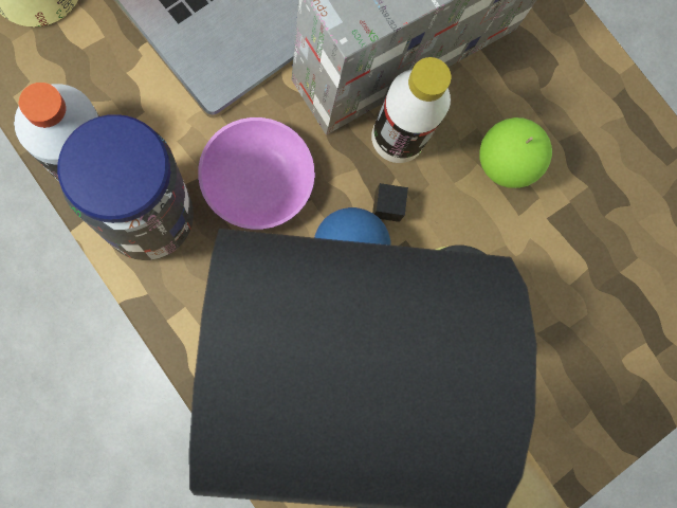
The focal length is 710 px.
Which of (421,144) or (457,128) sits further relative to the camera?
(457,128)

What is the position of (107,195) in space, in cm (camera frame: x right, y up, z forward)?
(-15.7, 4.0, 47.6)

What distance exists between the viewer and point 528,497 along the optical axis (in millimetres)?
296

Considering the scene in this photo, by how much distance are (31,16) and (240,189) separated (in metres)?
0.242

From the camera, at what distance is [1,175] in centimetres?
146.1

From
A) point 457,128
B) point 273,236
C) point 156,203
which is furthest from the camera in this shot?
point 457,128

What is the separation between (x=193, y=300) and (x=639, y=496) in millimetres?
1229

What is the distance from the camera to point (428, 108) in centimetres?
55.3

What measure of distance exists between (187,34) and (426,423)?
0.531 meters

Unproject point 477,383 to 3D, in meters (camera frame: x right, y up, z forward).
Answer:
(0.042, -0.039, 0.214)

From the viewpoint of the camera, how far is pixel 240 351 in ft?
0.685

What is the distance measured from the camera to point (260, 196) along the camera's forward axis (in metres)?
0.637

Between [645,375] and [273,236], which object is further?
[645,375]

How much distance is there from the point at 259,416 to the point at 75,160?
1.085ft

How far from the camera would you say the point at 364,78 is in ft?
1.869

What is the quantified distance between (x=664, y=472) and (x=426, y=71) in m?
1.282

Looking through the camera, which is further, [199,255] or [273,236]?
[199,255]

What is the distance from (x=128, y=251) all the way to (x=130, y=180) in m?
0.111

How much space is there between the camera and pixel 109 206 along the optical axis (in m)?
0.475

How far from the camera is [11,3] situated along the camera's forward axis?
0.603 m

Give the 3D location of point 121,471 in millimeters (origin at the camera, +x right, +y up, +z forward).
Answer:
(-428, -428, 1380)

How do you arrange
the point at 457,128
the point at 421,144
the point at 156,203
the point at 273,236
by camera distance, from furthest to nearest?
the point at 457,128, the point at 421,144, the point at 156,203, the point at 273,236

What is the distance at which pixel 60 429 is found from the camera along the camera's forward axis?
138.3 centimetres
